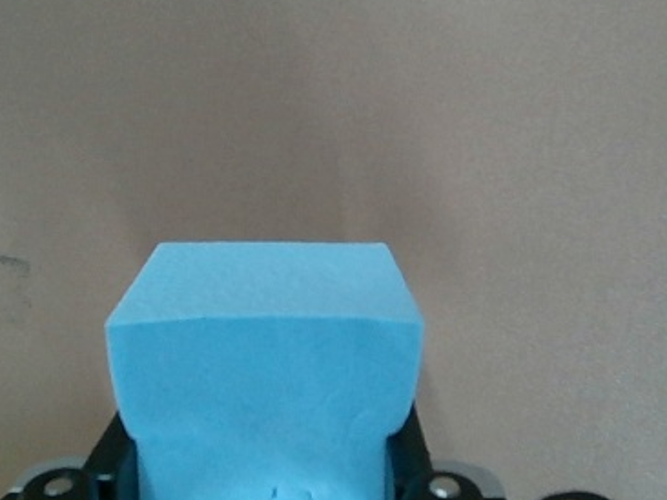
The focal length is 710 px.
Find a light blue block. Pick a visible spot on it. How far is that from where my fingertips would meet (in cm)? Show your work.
Where the fingertips would meet: pixel (269, 452), depth ~ 16.4 cm
Light blue block: pixel (265, 360), depth ~ 12.8 cm
Forward = object depth - fingertip depth = 12.8 - 16.4 = -3.6 cm
Right of the fingertips ~ 0.2 cm
Down from the fingertips ~ -3.0 cm
Total distance = sqrt(forward**2 + right**2 + down**2) = sqrt((-3.6)**2 + 0.2**2 + (-3.0)**2) = 4.7 cm
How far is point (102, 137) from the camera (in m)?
0.24
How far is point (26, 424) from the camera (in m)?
0.26
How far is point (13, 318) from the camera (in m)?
0.25
